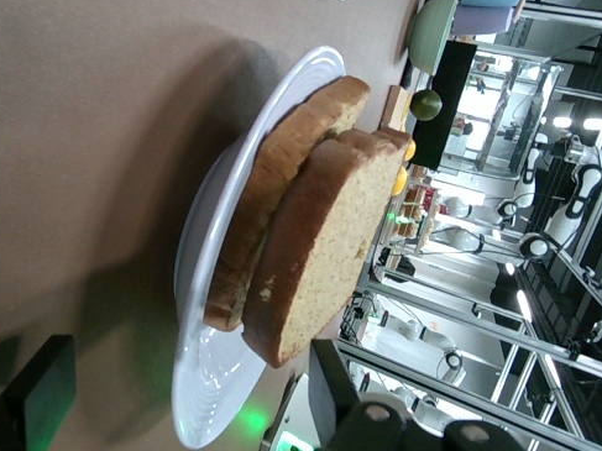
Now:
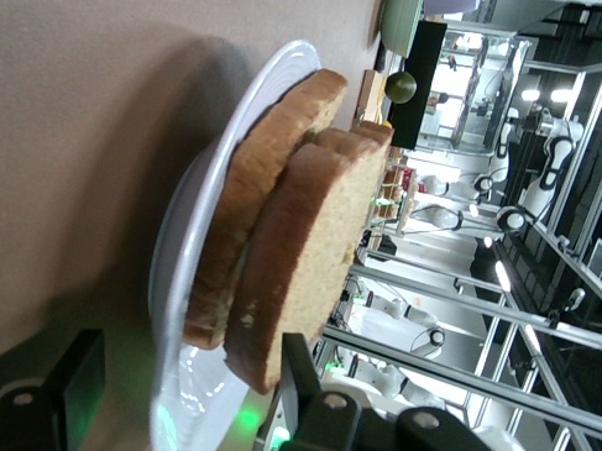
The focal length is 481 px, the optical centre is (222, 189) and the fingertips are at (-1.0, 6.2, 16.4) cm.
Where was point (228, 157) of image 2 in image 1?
[256, 146]
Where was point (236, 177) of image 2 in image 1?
[263, 164]
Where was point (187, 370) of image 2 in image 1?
[206, 348]
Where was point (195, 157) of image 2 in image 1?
[227, 147]
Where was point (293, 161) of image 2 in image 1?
[315, 153]
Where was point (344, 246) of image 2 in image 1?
[358, 240]
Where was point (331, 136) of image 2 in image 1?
[352, 135]
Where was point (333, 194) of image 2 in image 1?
[350, 185]
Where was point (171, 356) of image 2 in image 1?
[192, 332]
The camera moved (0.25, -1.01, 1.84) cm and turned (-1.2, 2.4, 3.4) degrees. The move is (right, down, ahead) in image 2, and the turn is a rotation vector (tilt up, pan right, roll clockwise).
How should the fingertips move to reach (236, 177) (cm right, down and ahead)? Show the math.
Match in image 1: (263, 164)
Lens distortion: small
With the camera's turn undone = (263, 164) rotated by (1.2, -2.4, -3.4) degrees = (241, 152)
Shift in y = 152 - 177 = -25 px
Pixels from centre = 152 - 189 = -37 px
Depth = (focal length × move down - pixels from centre × move ahead) / shift = (481 × (-1.01) - (-37) × 1.84) / (-25) = (-485.81 - (-68.08)) / (-25) = -417.73 / (-25) = 16.7 cm
Right of the camera = (x - centre x) × depth / focal length = (236 - 222) × 16.7 / 481 = 0.5 cm
Down from the camera = (y - centre y) × depth / focal length = (177 - 189) × 16.7 / 481 = -0.4 cm
Offset = (right, down, depth) - fingertips = (0.5, -0.4, 16.7) - (-1.0, 6.2, 16.4) = (1.5, -6.6, 0.3) cm
If I closed now, would that point be between the fingertips? no
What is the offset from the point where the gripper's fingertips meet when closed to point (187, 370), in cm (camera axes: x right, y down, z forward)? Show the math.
Match in image 1: (206, 348)
Lens distortion: small
With the camera's turn undone = (206, 348) rotated by (1.2, -2.4, -3.4) degrees = (195, 338)
Shift in y = 338 - 370 = -32 px
Pixels from centre = 338 - 189 = 149 px
Depth = (focal length × move down - pixels from centre × move ahead) / shift = (481 × (-1.01) - 149 × 1.84) / (-32) = (-485.81 - 274.16) / (-32) = -759.97 / (-32) = 23.7 cm
Right of the camera = (x - centre x) × depth / focal length = (187 - 222) × 23.7 / 481 = -1.7 cm
Down from the camera = (y - centre y) × depth / focal length = (370 - 189) × 23.7 / 481 = 8.9 cm
Offset = (right, down, depth) - fingertips = (-1.7, 8.9, 23.7) - (-1.0, 6.2, 16.4) = (-0.7, 2.7, 7.3) cm
If I closed now, would that point be between the fingertips? no
